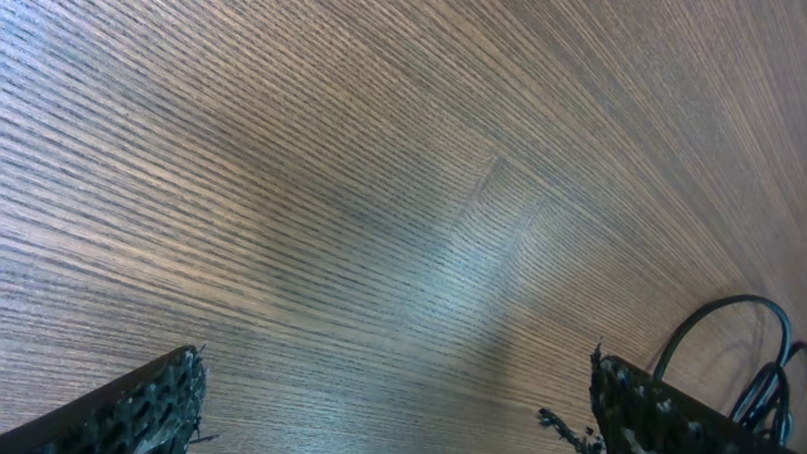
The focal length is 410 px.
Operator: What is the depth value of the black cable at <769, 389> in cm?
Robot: 39.6
